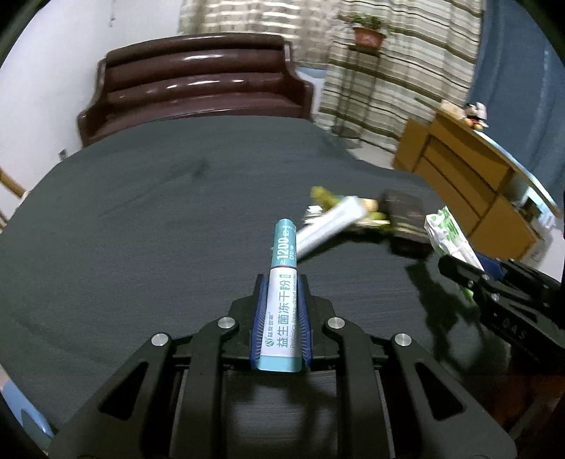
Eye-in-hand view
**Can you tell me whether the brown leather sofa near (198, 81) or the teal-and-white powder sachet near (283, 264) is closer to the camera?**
Between the brown leather sofa near (198, 81) and the teal-and-white powder sachet near (283, 264), the one closer to the camera is the teal-and-white powder sachet.

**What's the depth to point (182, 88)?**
The distance from the camera to point (182, 88) is 140.2 centimetres.

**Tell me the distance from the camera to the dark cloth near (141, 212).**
The depth of the dark cloth near (141, 212) is 20.6 centimetres.

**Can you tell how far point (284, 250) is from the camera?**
In camera coordinates, point (284, 250) has a depth of 12.7 centimetres.

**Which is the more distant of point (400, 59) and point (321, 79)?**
Given point (400, 59) and point (321, 79), the farther one from the lens is point (321, 79).

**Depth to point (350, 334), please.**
The depth of point (350, 334) is 7.1 centimetres.

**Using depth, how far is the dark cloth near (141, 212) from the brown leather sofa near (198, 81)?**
Taking depth into account, the dark cloth near (141, 212) and the brown leather sofa near (198, 81) are 184.7 centimetres apart.

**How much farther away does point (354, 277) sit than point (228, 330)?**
Depth-wise, point (354, 277) exceeds point (228, 330) by 11.0 centimetres.

